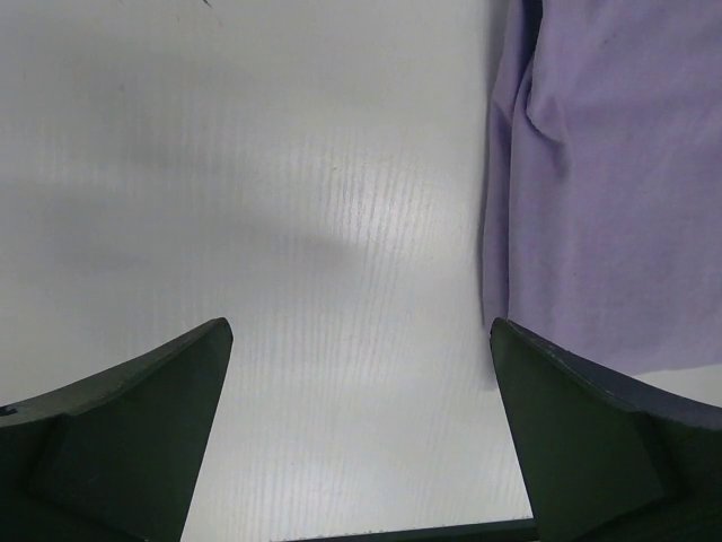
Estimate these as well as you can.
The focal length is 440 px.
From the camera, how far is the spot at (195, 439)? 12.3 centimetres.
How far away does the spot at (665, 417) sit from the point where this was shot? Somewhere near 6.9 centimetres.
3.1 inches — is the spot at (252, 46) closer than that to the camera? No.
